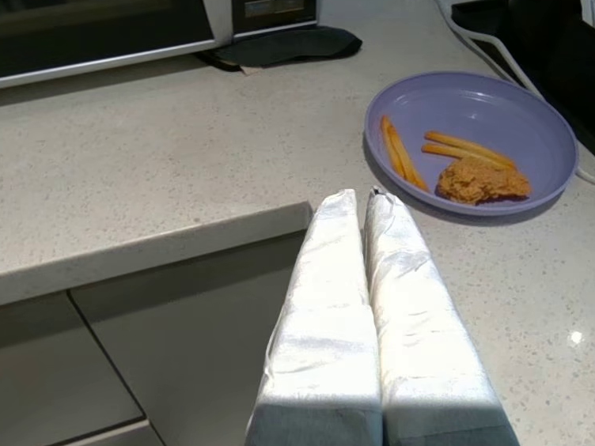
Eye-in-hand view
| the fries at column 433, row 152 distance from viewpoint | 0.485 metres. |
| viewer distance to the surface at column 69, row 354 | 0.509 metres. |
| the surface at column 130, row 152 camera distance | 0.489 metres. |
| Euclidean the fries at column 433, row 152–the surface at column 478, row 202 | 0.076 metres. |
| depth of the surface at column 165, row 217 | 0.434 metres. |
